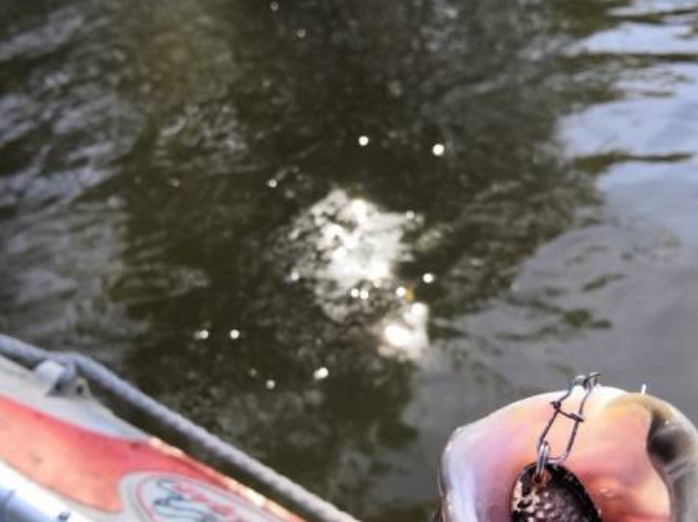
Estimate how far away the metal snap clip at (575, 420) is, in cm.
23.7
